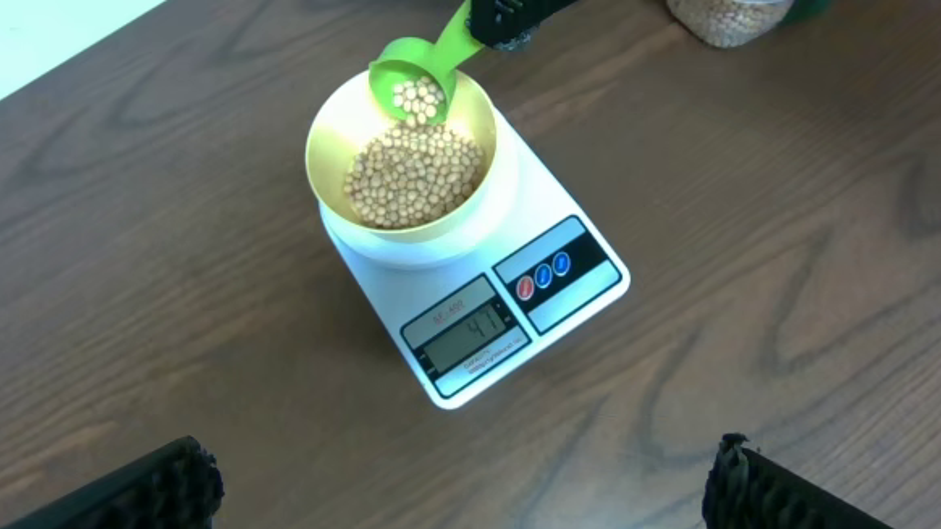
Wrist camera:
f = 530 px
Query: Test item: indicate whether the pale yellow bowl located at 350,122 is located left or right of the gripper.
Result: left
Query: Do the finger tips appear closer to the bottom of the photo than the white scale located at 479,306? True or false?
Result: true
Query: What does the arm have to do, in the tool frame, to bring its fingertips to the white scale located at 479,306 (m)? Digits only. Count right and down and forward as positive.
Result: (0.008, 0.087, 0.232)
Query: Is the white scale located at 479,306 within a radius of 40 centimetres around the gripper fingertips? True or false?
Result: true
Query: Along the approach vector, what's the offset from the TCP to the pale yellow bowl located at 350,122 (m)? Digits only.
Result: 0.290
